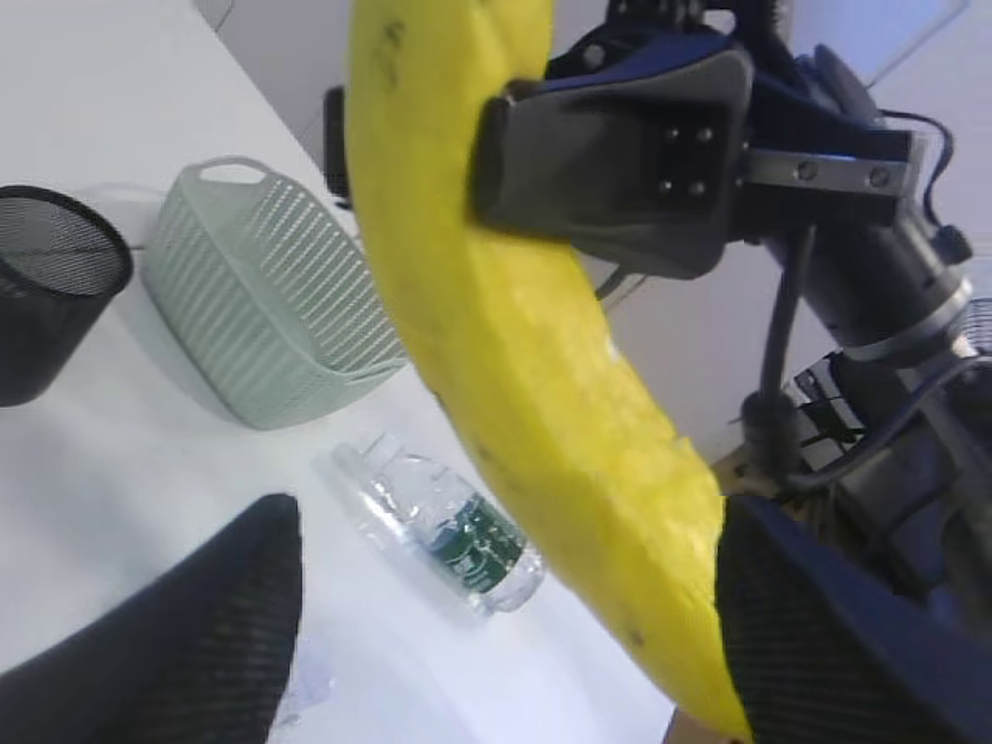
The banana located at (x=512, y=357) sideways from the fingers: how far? right by 0.1 centimetres
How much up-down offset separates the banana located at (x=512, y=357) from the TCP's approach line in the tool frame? up by 0.3 centimetres
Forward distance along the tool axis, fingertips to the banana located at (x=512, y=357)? 7.2 centimetres
